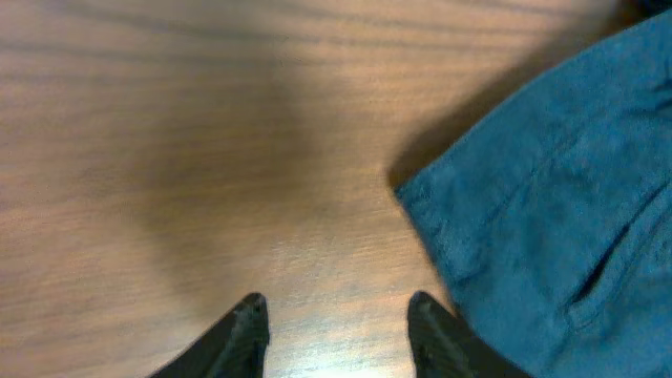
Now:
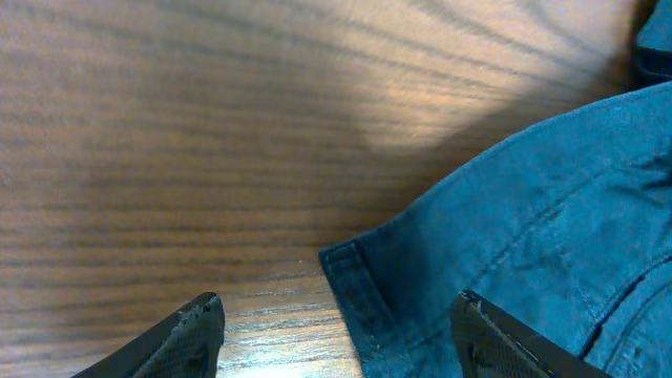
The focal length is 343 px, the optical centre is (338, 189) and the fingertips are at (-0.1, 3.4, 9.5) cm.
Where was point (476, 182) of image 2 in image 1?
[502, 123]
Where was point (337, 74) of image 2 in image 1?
[385, 63]
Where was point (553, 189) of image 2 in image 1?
[570, 121]
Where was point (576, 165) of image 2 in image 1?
[589, 98]
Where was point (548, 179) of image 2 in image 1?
[564, 113]
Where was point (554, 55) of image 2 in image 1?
[561, 9]
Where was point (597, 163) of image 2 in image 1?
[609, 93]
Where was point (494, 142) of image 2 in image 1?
[516, 92]
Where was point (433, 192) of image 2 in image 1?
[470, 138]
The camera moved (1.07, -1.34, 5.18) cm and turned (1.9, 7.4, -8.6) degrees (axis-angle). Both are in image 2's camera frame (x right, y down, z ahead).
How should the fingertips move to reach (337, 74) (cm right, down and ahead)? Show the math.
Match in image 1: (385, 63)
Lens distortion: small
Without the rotation = (385, 63) rotated by (-1.9, -7.4, 8.6) degrees = (357, 82)
Shift in x = 357 − 337 = 20 px
Pixels from centre = 357 − 338 = 19 px
Depth = (focal length × move right − pixels from centre × move ahead) ÷ shift = (343 × 1.07 − 19 × 5.18) ÷ 20 = (367.01 − 98.42) ÷ 20 = 268.59 ÷ 20 = 13.4 cm
Right of the camera = (x − centre x) × depth ÷ focal length = (337 − 338) × 13.4 ÷ 343 = 0.0 cm
Down from the camera = (y − centre y) × depth ÷ focal length = (74 − 189) × 13.4 ÷ 343 = -4.5 cm
From the fingertips = (right, down, depth) − fingertips = (0.0, -4.5, 13.4) − (-0.1, 3.4, 9.5) = (0.1, -7.9, 3.9) cm
Would the fingertips close on that exact spot? no
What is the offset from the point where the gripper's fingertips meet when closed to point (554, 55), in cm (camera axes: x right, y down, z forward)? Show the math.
Match in image 1: (561, 9)
Lens distortion: small
Without the rotation = (561, 9) rotated by (-1.9, -7.4, 8.6) degrees = (521, 65)
Shift in x = 521 − 554 = -33 px
Pixels from centre = 521 − 338 = 183 px
Depth = (focal length × move right − pixels from centre × move ahead) ÷ shift = (343 × 1.07 − 183 × 5.18) ÷ (-33) = (367.01 − 947.94) ÷ (-33) = -580.93 ÷ (-33) = 17.6 cm
Right of the camera ≈ 11.3 cm
Down from the camera ≈ -7.0 cm
From the fingertips = (right, down, depth) − fingertips = (11.3, -7.0, 17.6) − (-0.1, 3.4, 9.5) = (11.4, -10.4, 8.1) cm
Would the fingertips close on that exact spot? no
